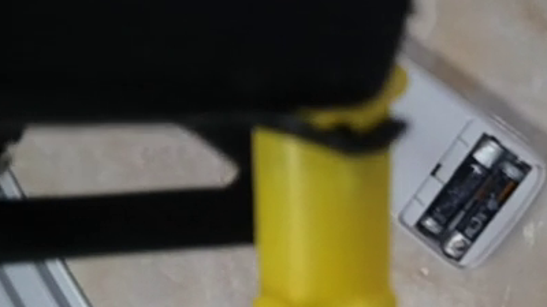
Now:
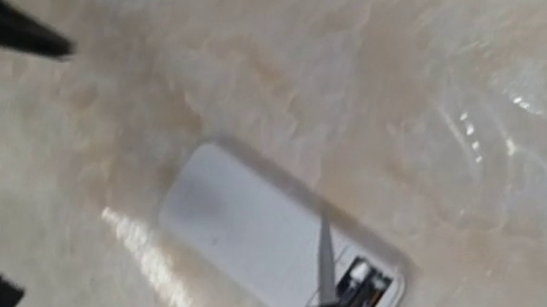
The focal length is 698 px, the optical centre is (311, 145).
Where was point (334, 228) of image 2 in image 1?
[450, 92]
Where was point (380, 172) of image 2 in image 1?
[517, 19]
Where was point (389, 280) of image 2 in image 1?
[526, 167]
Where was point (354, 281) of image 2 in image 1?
[479, 166]
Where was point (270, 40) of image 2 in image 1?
out of view
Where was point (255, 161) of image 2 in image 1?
hidden
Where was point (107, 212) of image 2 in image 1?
hidden
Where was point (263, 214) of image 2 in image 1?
hidden
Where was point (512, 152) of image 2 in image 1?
out of view
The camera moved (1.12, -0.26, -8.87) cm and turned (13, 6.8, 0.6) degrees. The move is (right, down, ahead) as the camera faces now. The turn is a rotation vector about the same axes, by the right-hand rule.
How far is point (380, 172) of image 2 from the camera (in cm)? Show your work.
Same point in image 1: (517, 19)
Lens distortion: too large to triangulate
Depth by eye ≈ 35.7 cm
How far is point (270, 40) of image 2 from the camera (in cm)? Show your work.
Same point in image 1: out of view, so can't triangulate
Depth by eye ≈ 38.9 cm
